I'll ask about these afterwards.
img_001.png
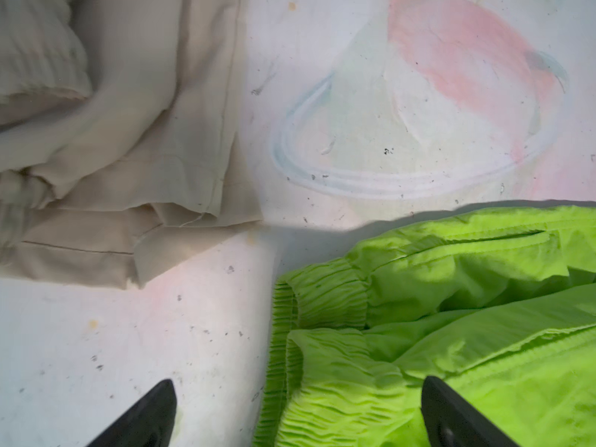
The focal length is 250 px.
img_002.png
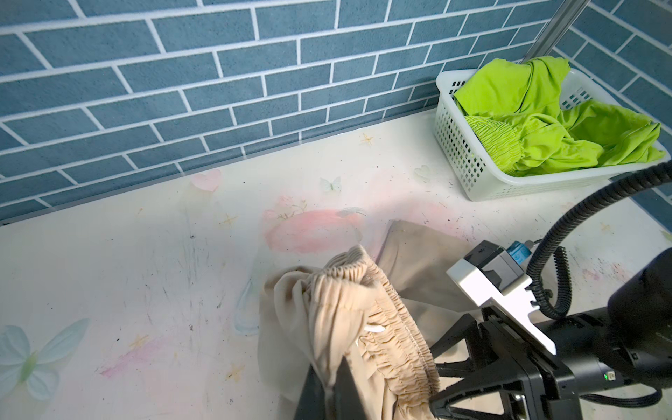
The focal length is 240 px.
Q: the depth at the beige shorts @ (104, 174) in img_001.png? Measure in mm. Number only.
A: 139
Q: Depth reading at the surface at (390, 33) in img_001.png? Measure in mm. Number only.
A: 200
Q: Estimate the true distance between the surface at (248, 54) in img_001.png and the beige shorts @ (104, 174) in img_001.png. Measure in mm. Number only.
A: 114
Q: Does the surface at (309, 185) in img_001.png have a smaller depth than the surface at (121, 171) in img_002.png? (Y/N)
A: Y
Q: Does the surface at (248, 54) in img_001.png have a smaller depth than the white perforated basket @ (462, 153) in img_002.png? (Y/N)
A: Y
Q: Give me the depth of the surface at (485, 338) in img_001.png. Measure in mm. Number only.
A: 156
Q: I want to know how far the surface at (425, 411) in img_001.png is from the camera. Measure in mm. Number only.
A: 84
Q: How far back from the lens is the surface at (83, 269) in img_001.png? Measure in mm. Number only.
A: 151
